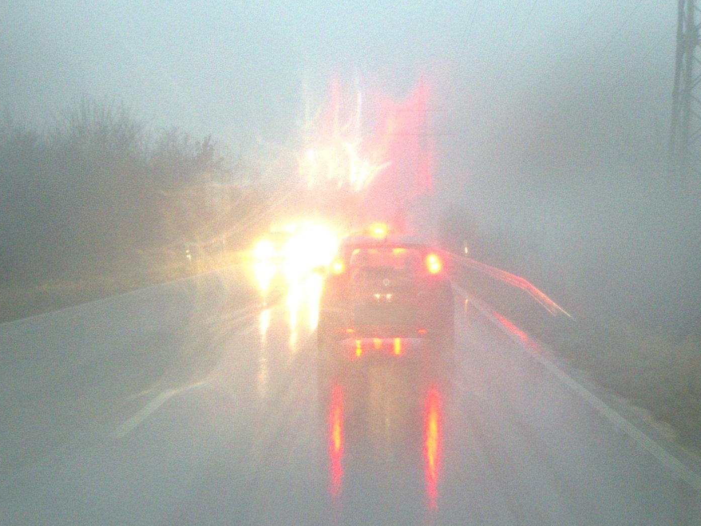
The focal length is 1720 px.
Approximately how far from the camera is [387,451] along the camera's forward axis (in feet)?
64.2

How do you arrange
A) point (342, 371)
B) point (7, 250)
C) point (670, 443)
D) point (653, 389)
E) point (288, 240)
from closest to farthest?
point (670, 443)
point (653, 389)
point (342, 371)
point (7, 250)
point (288, 240)

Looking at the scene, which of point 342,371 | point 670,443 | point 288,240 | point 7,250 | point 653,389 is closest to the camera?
point 670,443

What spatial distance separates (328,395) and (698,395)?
18.0ft

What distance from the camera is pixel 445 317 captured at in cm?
1962

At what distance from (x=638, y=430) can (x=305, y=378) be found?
684 centimetres

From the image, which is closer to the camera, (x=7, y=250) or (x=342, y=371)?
(x=342, y=371)

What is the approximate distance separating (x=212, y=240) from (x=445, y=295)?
39.5 m

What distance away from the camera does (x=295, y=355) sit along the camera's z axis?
1973 cm

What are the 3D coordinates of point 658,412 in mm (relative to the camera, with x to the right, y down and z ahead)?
(2602, 1258, 14479)

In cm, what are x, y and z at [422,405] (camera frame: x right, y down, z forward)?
(82, 161, 1963)

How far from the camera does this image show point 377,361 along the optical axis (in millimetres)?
19570

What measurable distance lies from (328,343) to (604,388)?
432 centimetres

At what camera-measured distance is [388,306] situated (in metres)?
19.6

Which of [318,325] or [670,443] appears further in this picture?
[318,325]

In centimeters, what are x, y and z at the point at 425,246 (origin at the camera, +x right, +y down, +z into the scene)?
(88, -19, 1998)

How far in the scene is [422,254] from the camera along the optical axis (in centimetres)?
1974

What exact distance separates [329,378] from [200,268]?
3938 cm

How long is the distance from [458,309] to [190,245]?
39.5 metres

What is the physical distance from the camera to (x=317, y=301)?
19660mm

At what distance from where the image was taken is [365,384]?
19.7 m

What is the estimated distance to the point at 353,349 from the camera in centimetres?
1965
